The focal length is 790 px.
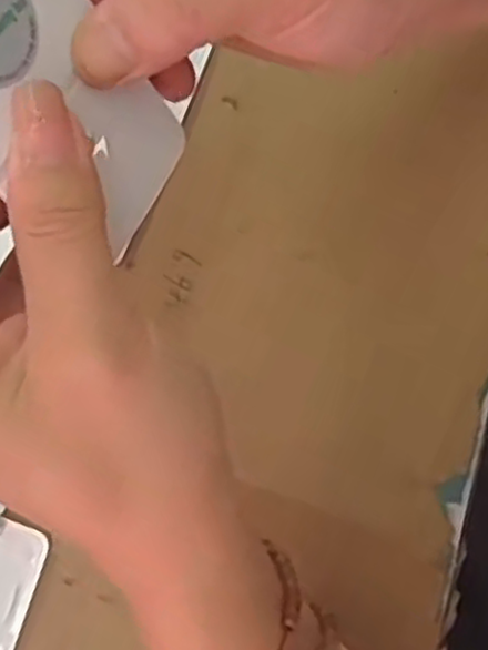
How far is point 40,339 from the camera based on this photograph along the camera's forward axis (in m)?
0.17

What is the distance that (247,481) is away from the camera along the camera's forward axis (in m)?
0.30

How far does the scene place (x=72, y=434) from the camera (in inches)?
6.62

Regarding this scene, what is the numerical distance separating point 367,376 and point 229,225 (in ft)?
0.26

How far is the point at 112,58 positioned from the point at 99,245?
0.05m

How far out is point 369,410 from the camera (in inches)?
12.17

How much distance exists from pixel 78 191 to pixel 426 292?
17.9 cm

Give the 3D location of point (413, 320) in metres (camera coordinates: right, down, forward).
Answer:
(0.063, -0.004, 0.313)

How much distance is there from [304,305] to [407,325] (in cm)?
3.9

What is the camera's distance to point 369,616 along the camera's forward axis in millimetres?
294

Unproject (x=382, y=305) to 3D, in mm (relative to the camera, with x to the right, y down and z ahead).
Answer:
(52, -9, 313)

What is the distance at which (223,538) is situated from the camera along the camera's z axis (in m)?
0.19

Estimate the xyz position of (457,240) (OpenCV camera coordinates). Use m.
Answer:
(0.081, -0.034, 0.314)

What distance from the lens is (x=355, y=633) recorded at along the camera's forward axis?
0.955ft

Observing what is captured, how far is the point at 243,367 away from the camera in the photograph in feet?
1.01

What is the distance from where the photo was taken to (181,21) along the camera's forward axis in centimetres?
17.3
